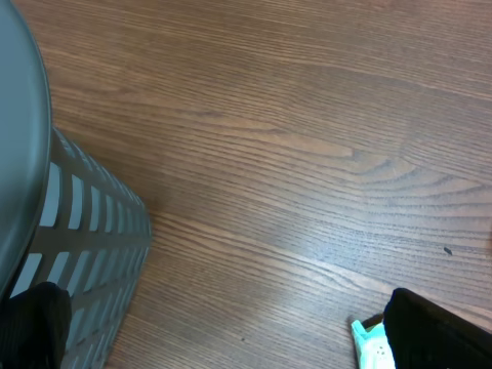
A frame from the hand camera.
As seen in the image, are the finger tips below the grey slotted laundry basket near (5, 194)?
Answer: yes
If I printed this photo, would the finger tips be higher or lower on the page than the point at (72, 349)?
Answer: higher
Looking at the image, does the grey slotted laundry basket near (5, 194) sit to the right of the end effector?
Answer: no
